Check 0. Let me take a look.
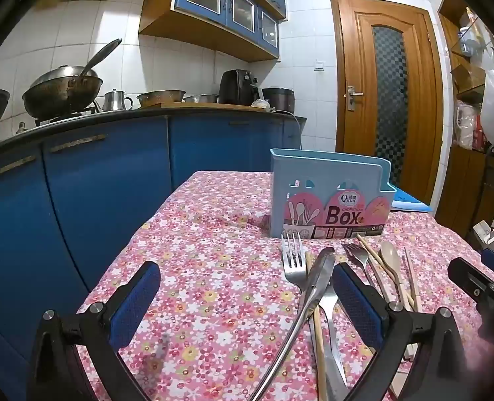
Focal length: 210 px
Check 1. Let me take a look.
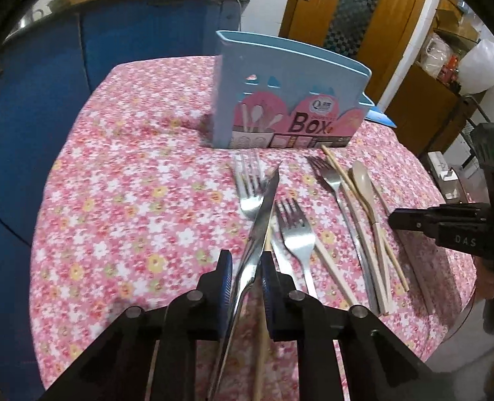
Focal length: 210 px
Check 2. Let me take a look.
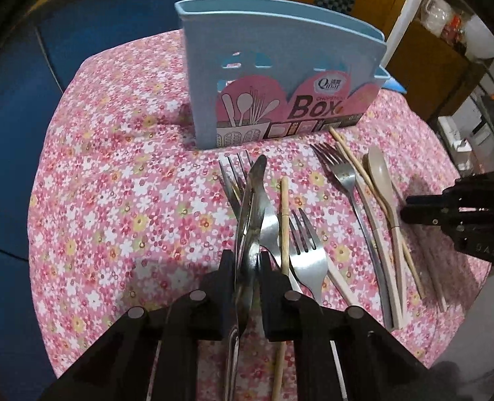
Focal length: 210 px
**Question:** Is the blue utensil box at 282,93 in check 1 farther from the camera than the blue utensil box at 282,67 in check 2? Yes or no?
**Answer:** yes

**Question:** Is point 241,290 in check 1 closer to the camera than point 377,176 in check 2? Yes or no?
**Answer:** yes

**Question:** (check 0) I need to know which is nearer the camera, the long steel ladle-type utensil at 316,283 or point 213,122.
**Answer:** long steel ladle-type utensil at 316,283

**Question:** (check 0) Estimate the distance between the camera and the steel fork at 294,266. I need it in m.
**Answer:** 0.209

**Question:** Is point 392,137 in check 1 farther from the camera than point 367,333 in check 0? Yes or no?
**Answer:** yes

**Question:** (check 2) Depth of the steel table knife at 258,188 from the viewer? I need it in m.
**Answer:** 0.134

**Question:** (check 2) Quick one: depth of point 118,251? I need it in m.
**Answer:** 0.118

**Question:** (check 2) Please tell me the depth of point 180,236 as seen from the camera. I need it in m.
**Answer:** 0.128

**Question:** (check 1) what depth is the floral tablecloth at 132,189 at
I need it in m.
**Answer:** 0.156

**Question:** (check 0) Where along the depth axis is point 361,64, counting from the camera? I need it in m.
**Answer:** 1.039

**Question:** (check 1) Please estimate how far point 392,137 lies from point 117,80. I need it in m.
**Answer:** 0.544

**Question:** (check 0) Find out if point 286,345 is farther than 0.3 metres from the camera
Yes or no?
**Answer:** no

